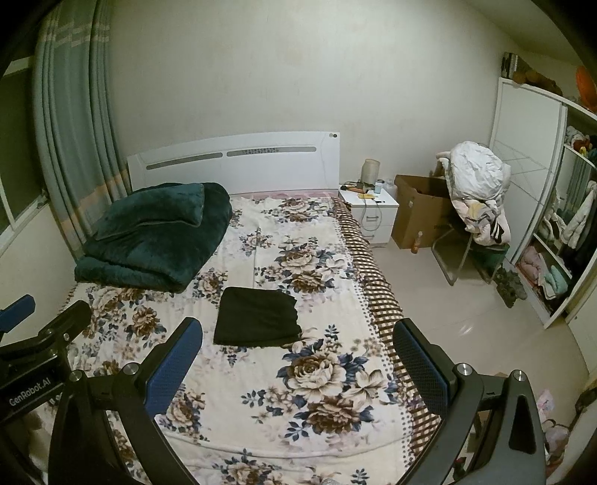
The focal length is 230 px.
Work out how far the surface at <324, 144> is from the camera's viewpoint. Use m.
1.61 metres.

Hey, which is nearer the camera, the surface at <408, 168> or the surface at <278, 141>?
The surface at <278, 141>.

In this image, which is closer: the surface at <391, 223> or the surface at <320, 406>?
The surface at <320, 406>.

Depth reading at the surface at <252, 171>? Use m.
1.65 metres.

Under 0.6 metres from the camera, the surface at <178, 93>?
No.

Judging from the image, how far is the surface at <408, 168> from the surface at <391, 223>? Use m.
0.60 metres.

